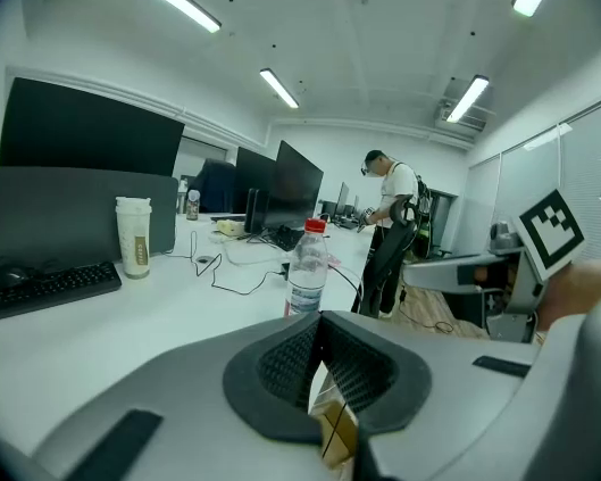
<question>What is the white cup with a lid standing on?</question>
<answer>The white cup is standing on the white desk.</answer>
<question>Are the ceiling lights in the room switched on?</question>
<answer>Yes, they are on</answer>
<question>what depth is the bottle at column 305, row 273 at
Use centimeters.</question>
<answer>26 cm</answer>
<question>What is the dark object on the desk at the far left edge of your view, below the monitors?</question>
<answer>A black keyboard</answer>
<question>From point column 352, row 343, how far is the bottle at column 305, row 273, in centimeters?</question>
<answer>19 cm</answer>
